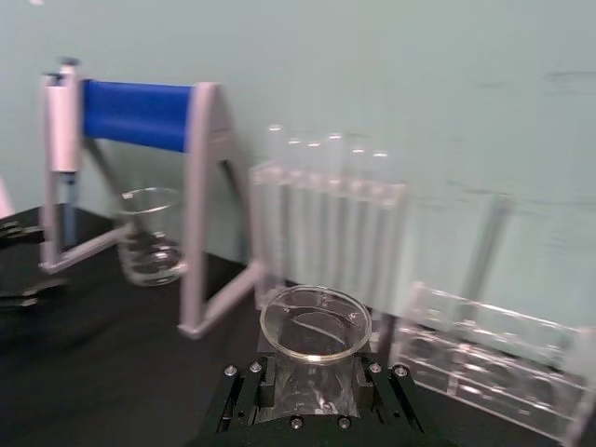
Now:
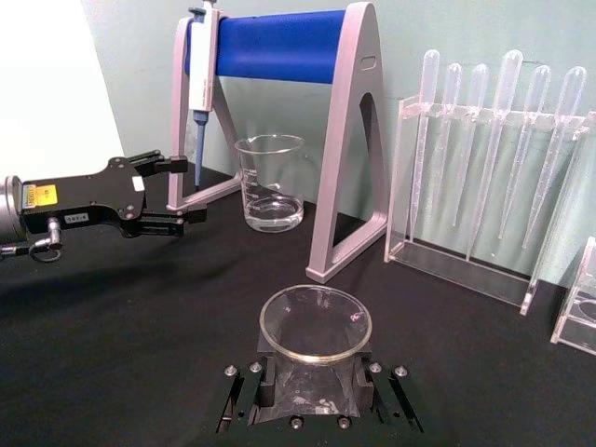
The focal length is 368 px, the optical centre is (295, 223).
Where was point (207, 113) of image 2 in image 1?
[73, 173]
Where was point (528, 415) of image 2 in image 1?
out of view
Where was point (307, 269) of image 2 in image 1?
[179, 327]
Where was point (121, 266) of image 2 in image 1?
out of view
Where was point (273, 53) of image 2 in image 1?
[135, 121]
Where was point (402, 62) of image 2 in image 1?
[261, 128]
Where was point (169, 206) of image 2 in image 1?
[45, 263]
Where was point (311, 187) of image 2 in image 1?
hidden
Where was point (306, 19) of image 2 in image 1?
[162, 93]
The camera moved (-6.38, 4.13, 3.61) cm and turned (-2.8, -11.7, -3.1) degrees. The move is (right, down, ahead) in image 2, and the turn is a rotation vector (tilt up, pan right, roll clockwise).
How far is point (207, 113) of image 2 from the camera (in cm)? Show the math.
In image 1: (73, 173)
Lens distortion: small
Without the rotation = (73, 173) rotated by (2.8, 11.7, 3.1) degrees = (167, 151)
Disparity in x = 167 − 207 = -40 px
Pixels from centre = 167 − 295 = -128 px
Depth = (focal length × move right − pixels from centre × move ahead) ÷ disparity = (368 × (-6.38) − (-128) × 3.61) ÷ (-40) = (-2347.84 − (-462.08)) ÷ (-40) = -1885.76 ÷ (-40) = 47.1 cm
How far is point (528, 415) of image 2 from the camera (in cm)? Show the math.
In image 1: out of view, so can't triangulate
Depth ≈ 26.1 cm
